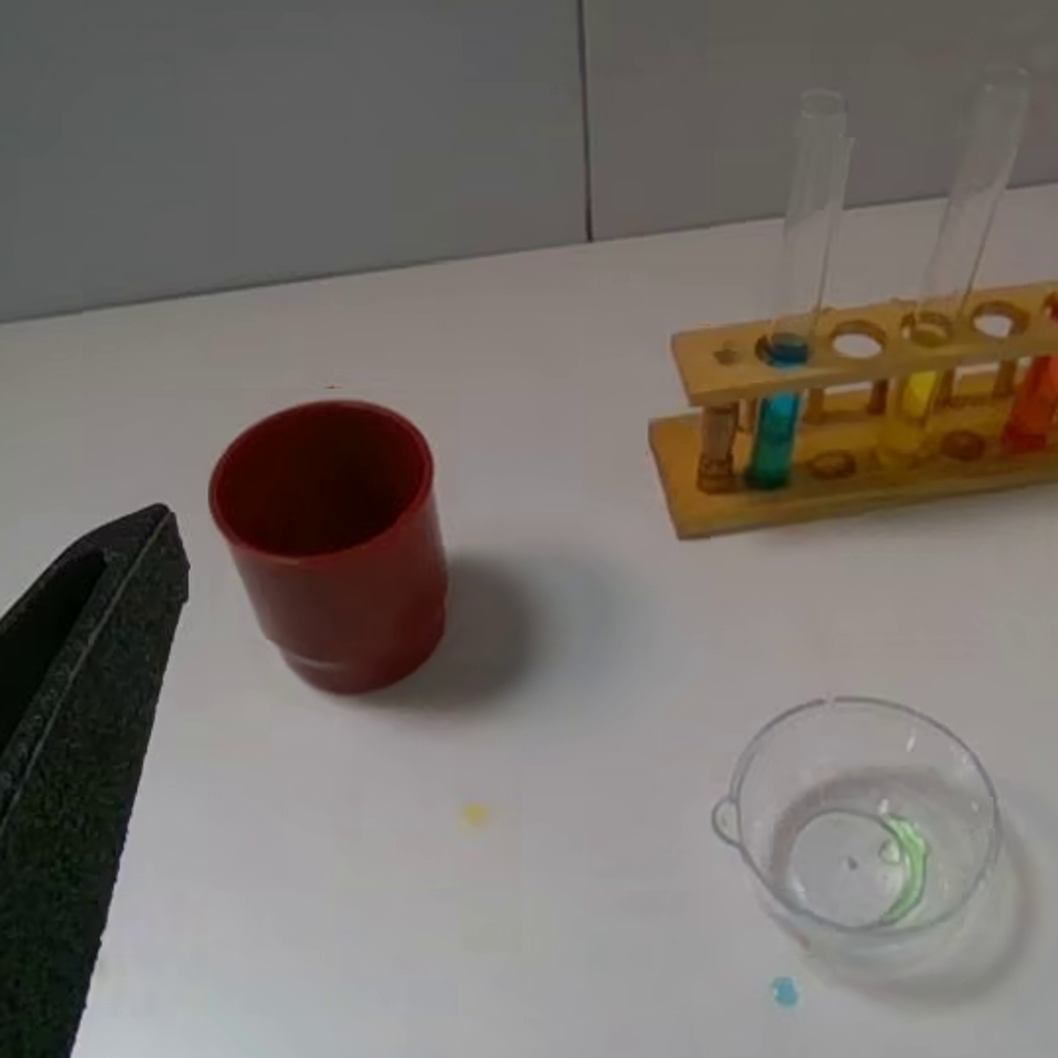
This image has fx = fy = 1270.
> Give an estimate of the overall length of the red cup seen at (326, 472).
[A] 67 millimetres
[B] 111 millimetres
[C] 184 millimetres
[B]
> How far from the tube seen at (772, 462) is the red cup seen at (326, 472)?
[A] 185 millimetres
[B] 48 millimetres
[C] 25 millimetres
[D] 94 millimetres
[A]
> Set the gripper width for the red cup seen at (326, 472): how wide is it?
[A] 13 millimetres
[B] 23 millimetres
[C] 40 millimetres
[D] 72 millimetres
[D]
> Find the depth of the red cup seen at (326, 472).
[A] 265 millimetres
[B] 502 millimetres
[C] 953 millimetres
[B]
